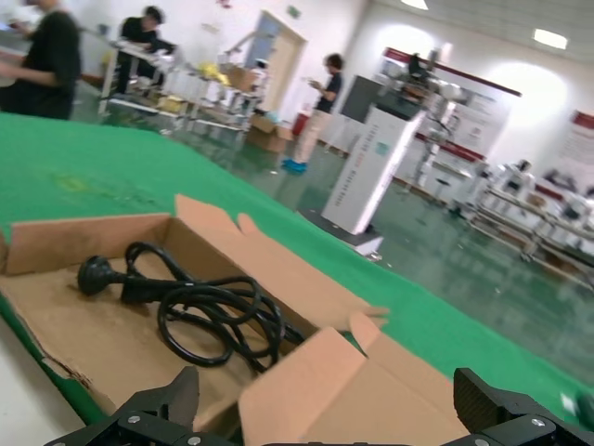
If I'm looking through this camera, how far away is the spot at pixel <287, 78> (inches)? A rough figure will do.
It's about 260 inches away.
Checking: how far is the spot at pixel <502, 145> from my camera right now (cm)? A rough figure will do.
Close to 604 centimeters.
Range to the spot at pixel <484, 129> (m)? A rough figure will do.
It's about 6.11 meters away.
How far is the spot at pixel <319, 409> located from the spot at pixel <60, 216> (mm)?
Straight line: 393 millimeters.
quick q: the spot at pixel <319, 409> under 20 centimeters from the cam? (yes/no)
No.
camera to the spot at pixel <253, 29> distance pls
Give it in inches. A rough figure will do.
Its depth is about 233 inches.
